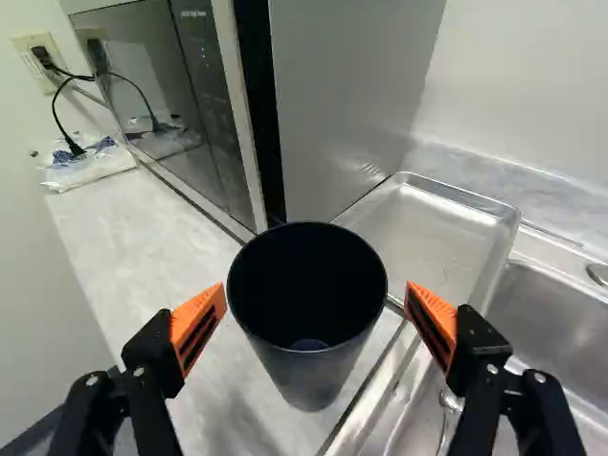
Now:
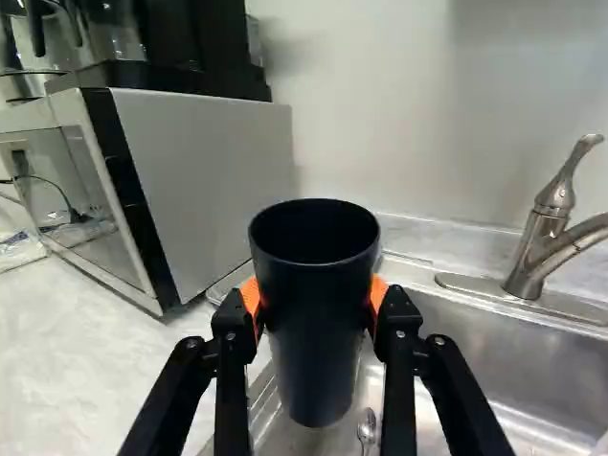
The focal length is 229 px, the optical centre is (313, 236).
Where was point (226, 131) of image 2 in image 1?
[377, 16]
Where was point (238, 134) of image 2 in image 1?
[388, 23]
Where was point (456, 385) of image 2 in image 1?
on the gripper
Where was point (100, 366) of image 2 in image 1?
hidden
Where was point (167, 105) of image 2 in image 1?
out of view
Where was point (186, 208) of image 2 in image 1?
[314, 138]
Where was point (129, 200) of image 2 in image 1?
[261, 123]
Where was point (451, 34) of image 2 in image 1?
out of view
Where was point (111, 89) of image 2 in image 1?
out of view
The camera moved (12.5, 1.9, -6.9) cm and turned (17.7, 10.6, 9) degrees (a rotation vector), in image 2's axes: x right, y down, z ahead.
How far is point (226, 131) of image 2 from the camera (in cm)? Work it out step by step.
In image 1: (377, 16)
Lens distortion: small
Corrected for the turn = (377, 16) rotated by (-17.7, -10.6, -9) degrees = (302, 123)
Shift in x = 302 - 226 = 76 px
Pixels from centre = 302 - 313 = -11 px
Depth = (focal length * move right - pixels from centre * move ahead) / shift = (229 * 12.5 - (-11) * (-6.9)) / 76 = (2862.5 - 75.9) / 76 = 2786.6 / 76 = 36.7 cm
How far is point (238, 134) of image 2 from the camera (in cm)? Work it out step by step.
In image 1: (388, 23)
Lens distortion: small
Corrected for the turn = (388, 23) rotated by (-17.7, -10.6, -9) degrees = (312, 128)
Shift in x = 312 - 238 = 74 px
Pixels from centre = 312 - 313 = -1 px
Depth = (focal length * move right - pixels from centre * move ahead) / shift = (229 * 12.5 - (-1) * (-6.9)) / 74 = (2862.5 - 6.9) / 74 = 2855.6 / 74 = 38.6 cm
